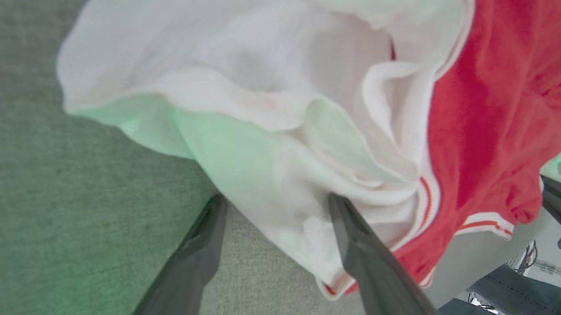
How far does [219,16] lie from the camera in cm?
7.7

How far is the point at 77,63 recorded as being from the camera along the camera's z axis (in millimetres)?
69

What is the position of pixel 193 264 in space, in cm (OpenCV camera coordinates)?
(-2.3, 2.9, 6.9)

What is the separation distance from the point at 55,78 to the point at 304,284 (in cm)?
13.8

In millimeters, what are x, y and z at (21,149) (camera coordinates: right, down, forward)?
(-72, -2, 70)

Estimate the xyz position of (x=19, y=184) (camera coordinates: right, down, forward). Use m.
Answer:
(-0.076, 0.008, 0.072)

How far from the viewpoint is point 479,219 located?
0.195m

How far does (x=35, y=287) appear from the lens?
3.19 inches

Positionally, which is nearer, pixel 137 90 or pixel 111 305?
pixel 137 90

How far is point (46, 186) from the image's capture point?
0.245ft

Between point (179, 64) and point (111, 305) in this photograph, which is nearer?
point (179, 64)

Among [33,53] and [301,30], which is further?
[301,30]

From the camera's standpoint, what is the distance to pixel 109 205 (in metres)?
0.083

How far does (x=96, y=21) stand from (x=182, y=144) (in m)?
0.040

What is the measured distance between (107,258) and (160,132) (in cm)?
5.1

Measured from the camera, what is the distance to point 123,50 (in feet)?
0.232

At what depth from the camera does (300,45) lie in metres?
0.088

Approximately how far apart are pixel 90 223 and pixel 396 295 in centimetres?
9.5

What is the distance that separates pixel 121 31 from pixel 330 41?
0.211ft

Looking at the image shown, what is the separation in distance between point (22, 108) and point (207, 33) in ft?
0.178

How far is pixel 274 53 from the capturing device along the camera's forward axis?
85 mm
